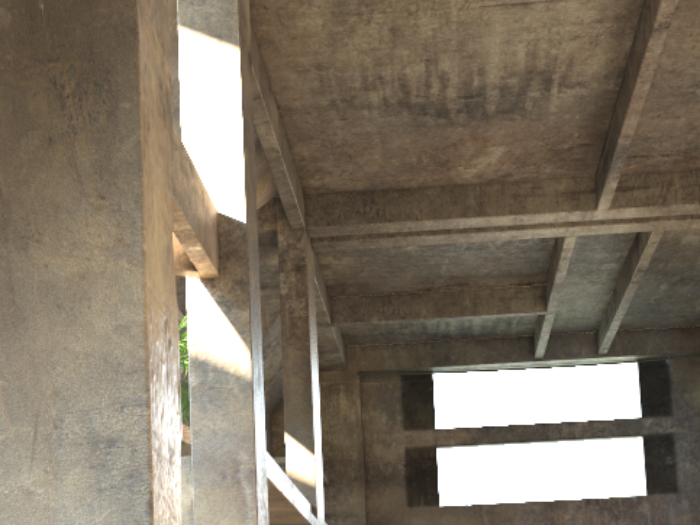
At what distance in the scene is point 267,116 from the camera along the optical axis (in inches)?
661

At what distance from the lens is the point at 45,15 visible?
5780mm

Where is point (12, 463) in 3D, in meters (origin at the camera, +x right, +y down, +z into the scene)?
(-1.38, 0.81, 5.19)

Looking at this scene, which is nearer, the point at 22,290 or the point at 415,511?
the point at 22,290

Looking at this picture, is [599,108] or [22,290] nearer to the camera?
[22,290]

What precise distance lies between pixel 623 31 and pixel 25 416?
12.3 metres

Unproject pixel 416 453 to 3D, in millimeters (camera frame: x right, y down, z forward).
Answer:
(1504, 4257, 28789)

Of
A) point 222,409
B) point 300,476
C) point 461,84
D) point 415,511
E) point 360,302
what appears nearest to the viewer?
point 222,409

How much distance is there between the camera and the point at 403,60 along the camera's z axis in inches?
658

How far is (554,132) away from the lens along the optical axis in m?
18.8

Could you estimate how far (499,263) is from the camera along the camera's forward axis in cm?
2420

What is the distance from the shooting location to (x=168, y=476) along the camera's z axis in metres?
5.44

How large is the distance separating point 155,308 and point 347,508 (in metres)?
23.3

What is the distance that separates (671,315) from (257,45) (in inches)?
581

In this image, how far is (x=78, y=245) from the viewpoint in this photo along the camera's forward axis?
545cm

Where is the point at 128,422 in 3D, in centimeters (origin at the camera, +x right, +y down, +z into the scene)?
(-90, 64, 520)

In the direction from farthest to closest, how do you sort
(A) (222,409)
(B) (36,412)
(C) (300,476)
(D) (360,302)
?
(D) (360,302), (C) (300,476), (A) (222,409), (B) (36,412)

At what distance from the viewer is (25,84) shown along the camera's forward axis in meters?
5.69

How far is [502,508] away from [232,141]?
1715cm

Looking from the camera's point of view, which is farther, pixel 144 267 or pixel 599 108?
pixel 599 108

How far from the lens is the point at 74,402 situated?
5246 millimetres

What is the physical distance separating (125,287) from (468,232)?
15.9 meters

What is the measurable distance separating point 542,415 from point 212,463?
4679cm
